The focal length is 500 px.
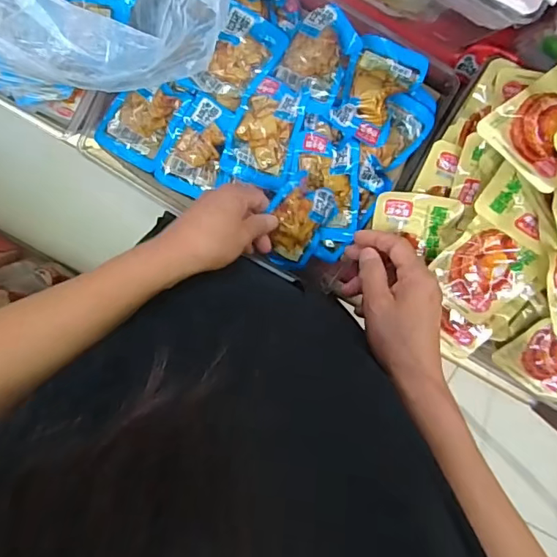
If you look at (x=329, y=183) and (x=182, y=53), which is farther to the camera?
(x=329, y=183)

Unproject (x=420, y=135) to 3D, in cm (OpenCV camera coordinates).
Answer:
(13.3, -14.0, 47.9)

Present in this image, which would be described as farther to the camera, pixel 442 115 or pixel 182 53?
pixel 442 115

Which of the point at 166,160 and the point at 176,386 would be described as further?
the point at 166,160

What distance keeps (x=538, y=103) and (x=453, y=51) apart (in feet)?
0.419

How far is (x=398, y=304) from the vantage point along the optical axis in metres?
0.404

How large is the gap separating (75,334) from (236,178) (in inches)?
9.16

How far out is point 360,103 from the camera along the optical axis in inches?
17.92

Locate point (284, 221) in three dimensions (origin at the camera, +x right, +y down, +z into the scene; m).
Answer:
(0.003, -0.059, 0.482)

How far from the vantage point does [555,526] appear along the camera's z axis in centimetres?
175.5

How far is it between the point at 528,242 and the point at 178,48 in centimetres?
33.9

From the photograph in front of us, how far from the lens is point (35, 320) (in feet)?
1.125

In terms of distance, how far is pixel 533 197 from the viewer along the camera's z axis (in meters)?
0.420

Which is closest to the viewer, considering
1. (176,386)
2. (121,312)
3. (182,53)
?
(176,386)

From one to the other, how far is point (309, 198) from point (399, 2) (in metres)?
0.207

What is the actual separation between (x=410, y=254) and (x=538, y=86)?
0.170 metres

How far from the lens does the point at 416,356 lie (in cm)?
40.1

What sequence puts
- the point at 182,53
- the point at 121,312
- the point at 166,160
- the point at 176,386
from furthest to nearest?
the point at 166,160, the point at 182,53, the point at 121,312, the point at 176,386

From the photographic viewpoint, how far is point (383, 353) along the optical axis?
40.2cm

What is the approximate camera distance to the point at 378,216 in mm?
470

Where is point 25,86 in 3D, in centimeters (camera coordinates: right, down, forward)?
(-23.1, -17.7, 41.7)

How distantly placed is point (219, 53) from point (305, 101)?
0.094 m

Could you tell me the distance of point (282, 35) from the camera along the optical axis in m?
0.451
